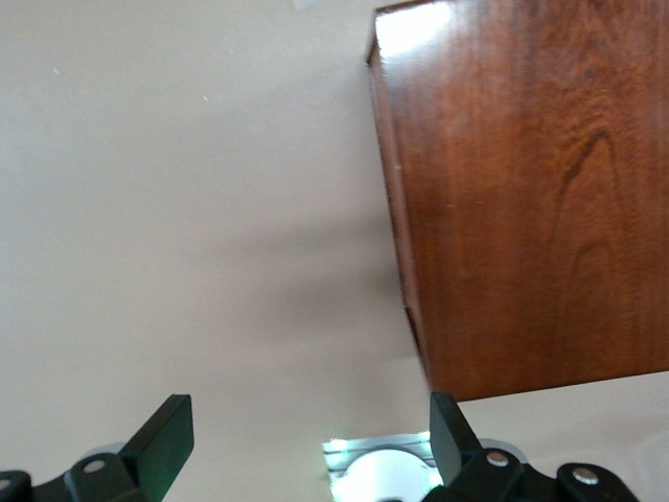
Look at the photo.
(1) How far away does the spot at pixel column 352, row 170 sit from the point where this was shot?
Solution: Roughly 52.4 centimeters from the viewpoint.
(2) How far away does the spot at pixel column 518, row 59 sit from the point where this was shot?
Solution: Roughly 29.2 centimeters from the viewpoint.
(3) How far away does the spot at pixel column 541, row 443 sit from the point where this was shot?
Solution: Roughly 65.3 centimeters from the viewpoint.
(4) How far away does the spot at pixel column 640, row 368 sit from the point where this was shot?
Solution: Roughly 37.0 centimeters from the viewpoint.
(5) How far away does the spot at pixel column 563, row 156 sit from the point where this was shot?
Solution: Roughly 31.3 centimeters from the viewpoint.
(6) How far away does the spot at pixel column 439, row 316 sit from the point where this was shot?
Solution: Roughly 35.8 centimeters from the viewpoint.
